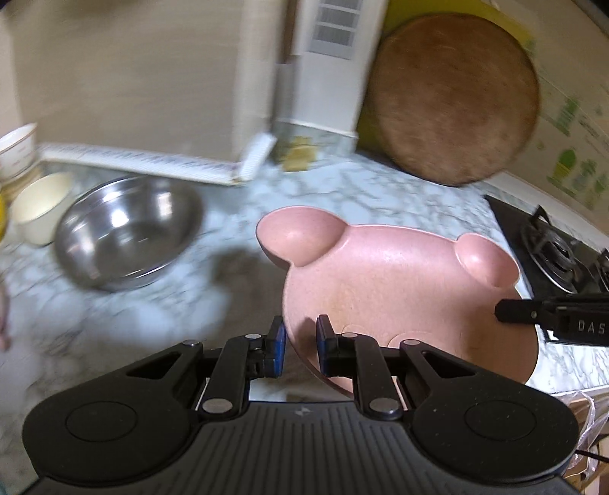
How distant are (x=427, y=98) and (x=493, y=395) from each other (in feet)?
1.751

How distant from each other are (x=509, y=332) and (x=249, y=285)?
0.257 meters

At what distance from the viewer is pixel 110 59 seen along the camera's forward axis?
239mm

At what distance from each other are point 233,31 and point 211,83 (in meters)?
0.066

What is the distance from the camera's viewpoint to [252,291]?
0.987ft

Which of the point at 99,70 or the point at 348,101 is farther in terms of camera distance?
the point at 348,101

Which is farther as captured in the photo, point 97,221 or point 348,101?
point 348,101

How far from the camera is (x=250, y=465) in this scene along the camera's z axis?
0.137ft

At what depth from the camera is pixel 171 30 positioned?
0.218 meters

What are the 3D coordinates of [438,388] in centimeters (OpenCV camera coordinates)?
(3.6, 3.5, 6.2)

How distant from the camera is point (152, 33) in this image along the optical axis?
0.219m

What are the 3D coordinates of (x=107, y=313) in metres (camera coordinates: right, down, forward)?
(-0.203, 0.063, 0.245)

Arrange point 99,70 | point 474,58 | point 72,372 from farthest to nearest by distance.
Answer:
point 474,58 > point 99,70 > point 72,372

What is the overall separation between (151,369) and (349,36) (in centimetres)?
53.6

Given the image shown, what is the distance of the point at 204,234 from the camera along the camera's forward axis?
0.348m

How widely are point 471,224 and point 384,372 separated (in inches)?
20.65

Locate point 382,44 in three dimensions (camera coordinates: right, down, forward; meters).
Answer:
(0.141, -0.362, 0.381)

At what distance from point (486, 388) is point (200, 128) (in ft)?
1.171

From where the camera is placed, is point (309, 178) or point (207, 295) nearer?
point (207, 295)

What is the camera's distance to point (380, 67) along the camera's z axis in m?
0.409

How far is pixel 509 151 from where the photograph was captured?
0.472 metres

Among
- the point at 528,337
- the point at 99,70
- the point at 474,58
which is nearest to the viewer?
the point at 528,337

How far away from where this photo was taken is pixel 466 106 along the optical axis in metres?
0.428
